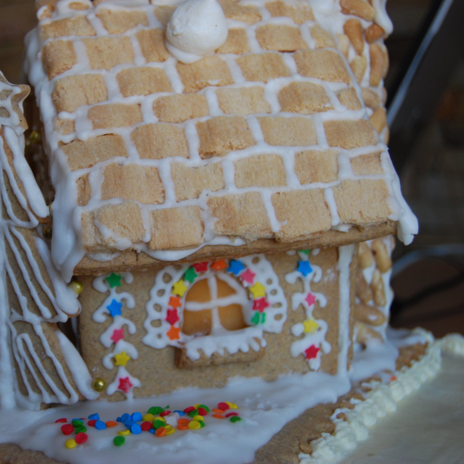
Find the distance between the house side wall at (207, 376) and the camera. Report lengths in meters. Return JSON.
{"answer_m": 0.412}
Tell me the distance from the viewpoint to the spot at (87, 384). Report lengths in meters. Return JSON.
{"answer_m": 0.390}
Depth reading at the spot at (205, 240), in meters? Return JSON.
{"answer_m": 0.365}
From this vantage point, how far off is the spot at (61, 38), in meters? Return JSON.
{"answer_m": 0.403}
